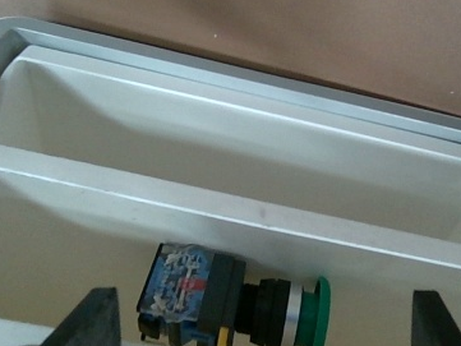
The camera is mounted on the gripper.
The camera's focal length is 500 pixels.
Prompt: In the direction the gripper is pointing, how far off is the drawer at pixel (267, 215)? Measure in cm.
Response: 3.8

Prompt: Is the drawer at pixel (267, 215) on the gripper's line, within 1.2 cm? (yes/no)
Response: No.

